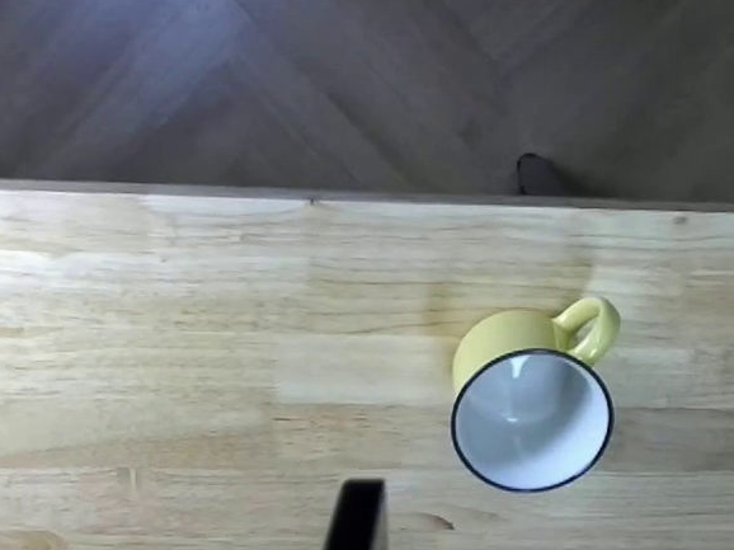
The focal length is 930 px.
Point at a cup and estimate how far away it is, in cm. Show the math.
Location: (532, 409)
Opposite edges: (532, 491), (536, 312)
Size in pixels = sqrt((536 - 532)^2 + (491 - 312)^2) = 179 px
Actual size: about 11.3 cm
Depth = focal length * actual size / size in pixels = 930 * 11.3 / 179 = 58.7 cm
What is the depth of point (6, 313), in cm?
58.5
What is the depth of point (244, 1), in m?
1.212
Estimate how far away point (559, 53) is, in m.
1.270
